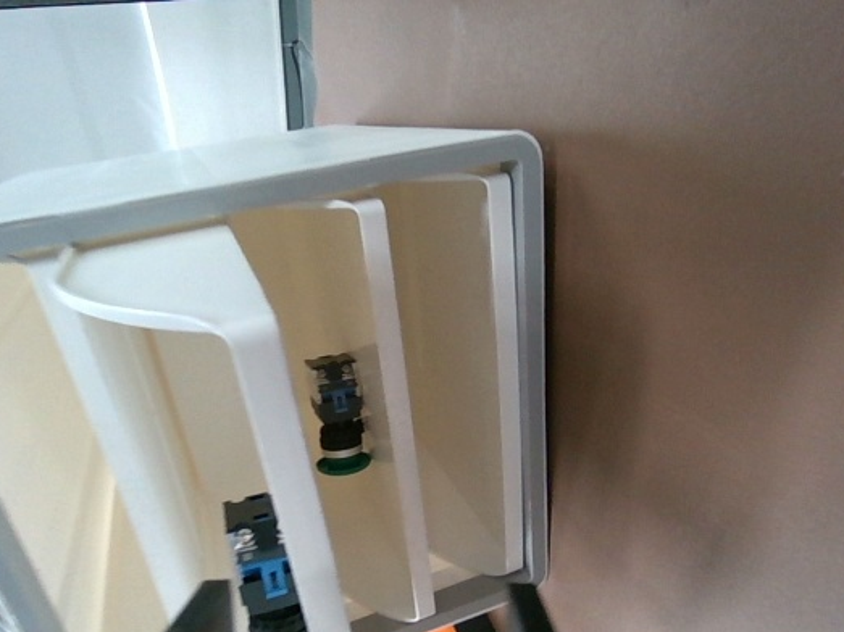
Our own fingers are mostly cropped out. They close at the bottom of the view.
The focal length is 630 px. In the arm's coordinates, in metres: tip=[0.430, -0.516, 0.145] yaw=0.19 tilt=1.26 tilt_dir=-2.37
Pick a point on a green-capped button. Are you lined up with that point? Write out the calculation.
Green-capped button: at (338, 421)
Going straight down, the gripper lands at: (798, 476)
Error right in the picture ≈ -0.228 m
Error up in the picture ≈ -0.116 m (measured parallel to the ground, though from here the point appears above the landing spot)
Picture right, in the arm's axes = (cos(yaw), sin(yaw)) = (cos(0.19), sin(0.19)) = (0.982, 0.189)
Picture up, in the arm's axes = (-sin(yaw), cos(yaw)) = (-0.189, 0.982)
Move = error right * picture right + error up * picture up = -0.228 * (0.982, 0.189) + (-0.116) * (-0.189, 0.982) = (-0.202, -0.157) m
Goal = tip + move = (0.430, -0.516) + (-0.202, -0.157) = (0.228, -0.673) m
Distance to move = sqrt((-0.202)^2 + (-0.157)^2) = 0.256 m
Lined up (within 0.02 m)? 0.256 >= 0.02, so no
